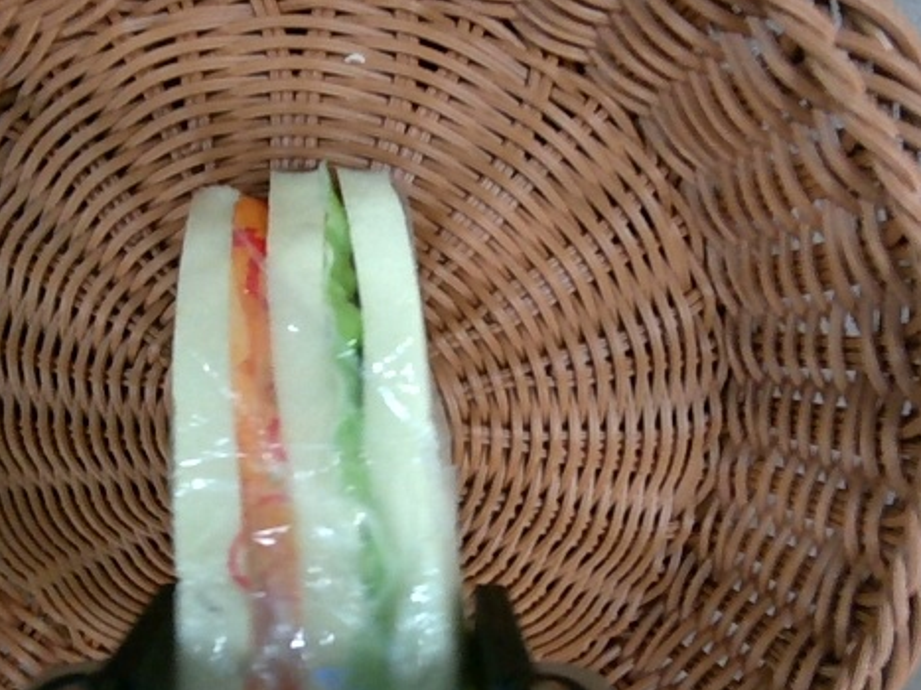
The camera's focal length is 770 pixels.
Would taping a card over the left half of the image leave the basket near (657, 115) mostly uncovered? yes
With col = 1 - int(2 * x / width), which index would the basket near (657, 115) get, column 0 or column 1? column 0
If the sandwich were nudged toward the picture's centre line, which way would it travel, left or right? right
